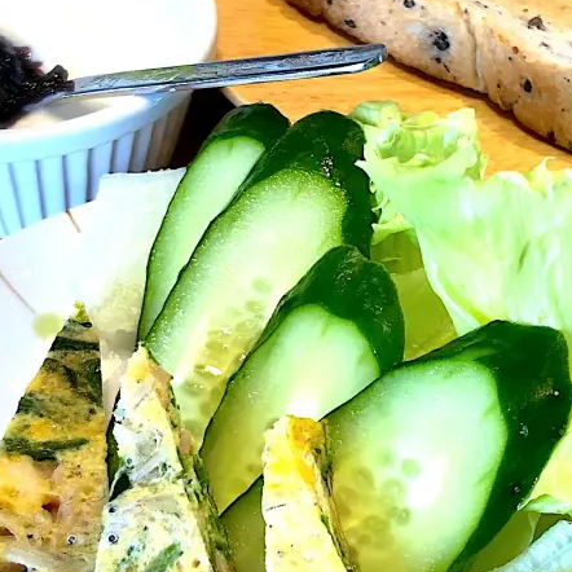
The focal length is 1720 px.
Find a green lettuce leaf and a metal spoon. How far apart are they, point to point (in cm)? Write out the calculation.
Green lettuce leaf: at (546, 282), depth ≈ 29.2 cm
Metal spoon: at (224, 74), depth ≈ 35.0 cm
Offset across the image ≈ 7.2 cm
Depth offset = 35.0 - 29.2 = 5.8 cm
Distance = √(offset across the image² + depth offset²) = √(7.2² + 5.8²) = 9.2 cm
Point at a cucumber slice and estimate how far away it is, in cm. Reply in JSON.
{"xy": [429, 466], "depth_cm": 27.1}
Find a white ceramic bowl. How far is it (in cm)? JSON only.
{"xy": [36, 11], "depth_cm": 39.0}
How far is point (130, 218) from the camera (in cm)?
32.9
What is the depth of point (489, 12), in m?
0.397
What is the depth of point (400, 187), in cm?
30.0
